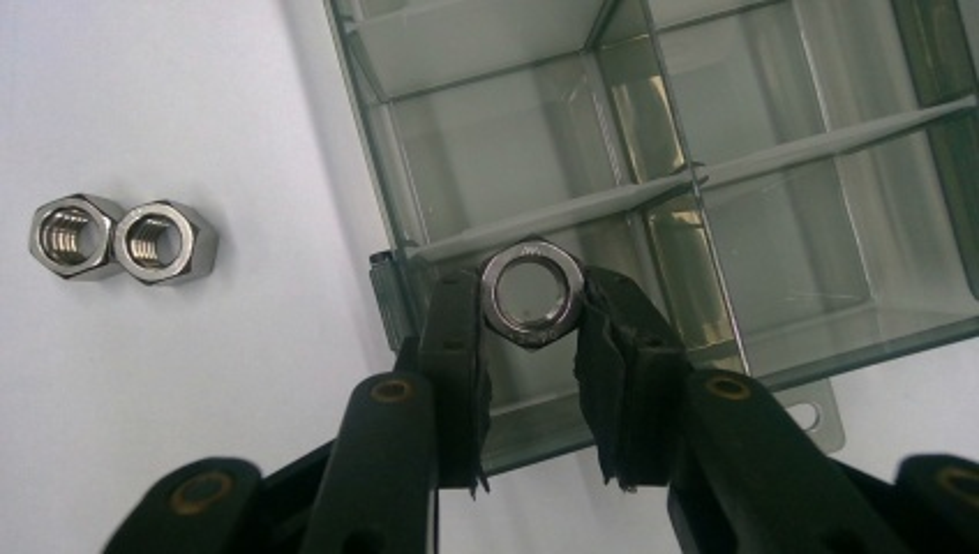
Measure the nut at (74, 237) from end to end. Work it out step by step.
True span ≈ 2.2 cm
Endpoints: (73, 277), (77, 194)
Span in the image = √((77 − 73)² + (277 − 194)²) = 83 px
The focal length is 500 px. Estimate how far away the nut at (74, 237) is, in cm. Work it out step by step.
Distance from the camera = focal length × true span / span in the image = 500 × 2.2 / 83 = 13.3 cm
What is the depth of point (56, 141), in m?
0.142
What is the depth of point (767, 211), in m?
0.148
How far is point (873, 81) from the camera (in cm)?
14.7
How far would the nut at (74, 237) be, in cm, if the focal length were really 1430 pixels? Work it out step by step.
Distance from the camera = focal length × true span / span in the image = 1430 × 2.2 / 83 = 37.9 cm
